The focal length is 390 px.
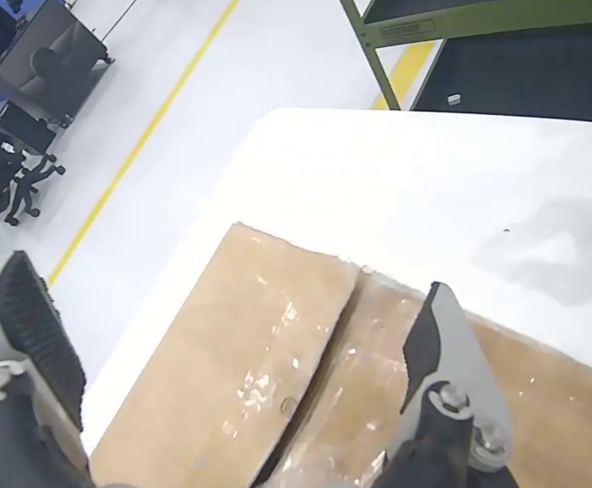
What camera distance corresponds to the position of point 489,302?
340mm

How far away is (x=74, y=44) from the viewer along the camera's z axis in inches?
118.05

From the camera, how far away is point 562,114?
0.935 meters

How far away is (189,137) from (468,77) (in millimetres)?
1354

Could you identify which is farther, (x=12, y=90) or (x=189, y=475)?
(x=12, y=90)

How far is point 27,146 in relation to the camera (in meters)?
2.989

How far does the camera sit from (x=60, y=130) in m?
3.234

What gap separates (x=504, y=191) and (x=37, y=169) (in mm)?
3259

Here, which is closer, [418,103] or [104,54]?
[418,103]

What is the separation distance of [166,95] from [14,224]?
5.280 feet

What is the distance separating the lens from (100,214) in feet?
6.850

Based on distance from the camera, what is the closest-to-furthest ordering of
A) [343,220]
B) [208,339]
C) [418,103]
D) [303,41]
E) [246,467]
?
[246,467] < [208,339] < [343,220] < [418,103] < [303,41]

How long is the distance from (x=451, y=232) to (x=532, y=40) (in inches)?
37.83

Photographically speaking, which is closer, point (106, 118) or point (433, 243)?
point (433, 243)

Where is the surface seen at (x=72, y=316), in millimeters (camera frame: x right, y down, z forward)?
(-1099, 354, 1747)

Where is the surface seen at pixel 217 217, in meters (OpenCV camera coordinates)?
(-0.114, -0.039, 0.560)

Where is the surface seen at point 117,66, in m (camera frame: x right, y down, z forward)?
(-1.566, -1.578, 3.256)

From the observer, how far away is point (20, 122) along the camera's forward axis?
298.7 cm

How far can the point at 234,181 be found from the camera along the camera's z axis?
57.8 cm

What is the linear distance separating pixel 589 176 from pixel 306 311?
0.287 m

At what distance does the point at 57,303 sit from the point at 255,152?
1.810m

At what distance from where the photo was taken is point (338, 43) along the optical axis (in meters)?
1.758

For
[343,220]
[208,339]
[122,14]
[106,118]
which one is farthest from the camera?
[122,14]
